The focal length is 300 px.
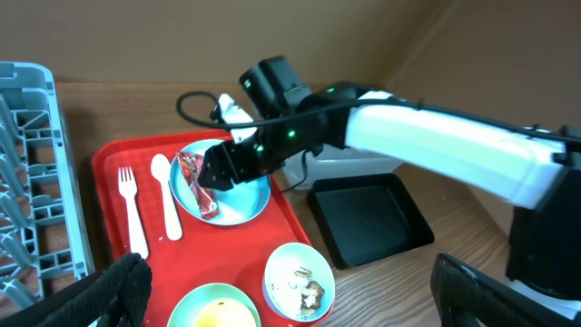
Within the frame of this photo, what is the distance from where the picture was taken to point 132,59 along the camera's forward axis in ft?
1.876

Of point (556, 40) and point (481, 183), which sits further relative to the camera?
point (556, 40)

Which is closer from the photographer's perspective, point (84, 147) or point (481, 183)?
point (481, 183)

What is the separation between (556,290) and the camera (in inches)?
9.81

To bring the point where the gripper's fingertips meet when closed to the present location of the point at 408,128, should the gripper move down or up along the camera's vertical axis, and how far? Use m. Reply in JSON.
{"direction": "up", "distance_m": 0.069}

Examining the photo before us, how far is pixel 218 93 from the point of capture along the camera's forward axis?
698 millimetres

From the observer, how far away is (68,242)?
1.296ft

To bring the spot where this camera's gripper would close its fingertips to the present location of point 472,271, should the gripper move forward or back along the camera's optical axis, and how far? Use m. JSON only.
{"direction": "back", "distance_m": 0.018}

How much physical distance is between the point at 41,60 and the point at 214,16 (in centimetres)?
30.9

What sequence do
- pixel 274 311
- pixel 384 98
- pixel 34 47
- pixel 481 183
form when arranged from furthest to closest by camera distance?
pixel 34 47
pixel 274 311
pixel 384 98
pixel 481 183

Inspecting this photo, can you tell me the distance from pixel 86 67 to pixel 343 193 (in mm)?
571

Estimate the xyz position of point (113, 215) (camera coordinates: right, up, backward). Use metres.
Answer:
(-0.268, -0.077, -0.439)

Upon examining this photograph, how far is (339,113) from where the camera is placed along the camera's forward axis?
1.026 feet

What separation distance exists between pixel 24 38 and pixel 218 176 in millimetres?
387

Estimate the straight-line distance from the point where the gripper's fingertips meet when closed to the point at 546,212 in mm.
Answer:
241

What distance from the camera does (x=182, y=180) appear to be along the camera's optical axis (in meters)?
0.515

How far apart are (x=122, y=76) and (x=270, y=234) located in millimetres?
435

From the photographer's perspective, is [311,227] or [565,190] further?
[311,227]

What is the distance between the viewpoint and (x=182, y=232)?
0.468 metres

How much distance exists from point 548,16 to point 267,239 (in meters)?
0.814

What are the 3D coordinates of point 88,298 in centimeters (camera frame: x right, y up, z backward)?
(-4.7, -3.1, -6.8)

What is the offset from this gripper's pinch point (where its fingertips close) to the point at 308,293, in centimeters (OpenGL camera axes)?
(2.8, -16.9, -36.7)

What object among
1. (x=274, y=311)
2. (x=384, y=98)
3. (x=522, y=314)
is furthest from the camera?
(x=274, y=311)

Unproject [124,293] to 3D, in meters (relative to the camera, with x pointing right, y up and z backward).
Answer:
(-0.047, -0.036, -0.082)

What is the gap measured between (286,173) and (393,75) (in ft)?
2.091

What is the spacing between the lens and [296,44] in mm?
725

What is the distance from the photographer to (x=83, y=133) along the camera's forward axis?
50.2 cm
